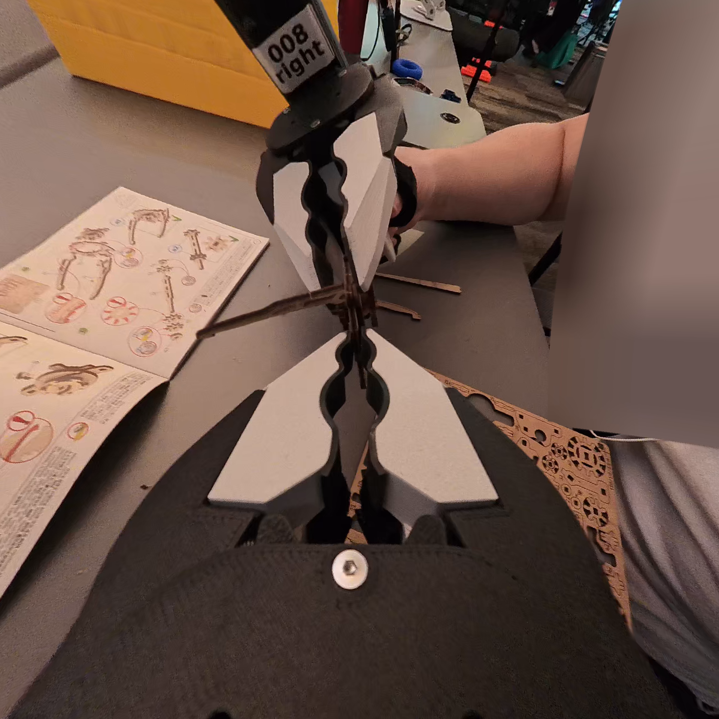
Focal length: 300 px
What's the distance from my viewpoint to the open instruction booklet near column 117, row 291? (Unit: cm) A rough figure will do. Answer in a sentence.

The open instruction booklet near column 117, row 291 sits 22 centimeters from the camera.

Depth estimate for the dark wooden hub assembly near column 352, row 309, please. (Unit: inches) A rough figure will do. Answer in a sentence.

The estimated depth of the dark wooden hub assembly near column 352, row 309 from the camera is 5 inches.

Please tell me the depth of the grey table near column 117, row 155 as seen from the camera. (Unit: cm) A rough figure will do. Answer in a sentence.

From the lens, the grey table near column 117, row 155 is about 29 centimeters away.

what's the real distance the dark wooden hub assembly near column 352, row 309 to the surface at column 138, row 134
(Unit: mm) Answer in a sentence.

The distance from the dark wooden hub assembly near column 352, row 309 to the surface at column 138, row 134 is 369 millimeters.

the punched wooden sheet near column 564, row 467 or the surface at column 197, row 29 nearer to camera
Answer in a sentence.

The punched wooden sheet near column 564, row 467 and the surface at column 197, row 29 differ in depth, and the closer of them is the punched wooden sheet near column 564, row 467.

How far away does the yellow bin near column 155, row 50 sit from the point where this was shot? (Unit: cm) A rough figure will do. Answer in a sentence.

The z-distance from the camera to the yellow bin near column 155, row 50 is 32 centimeters.

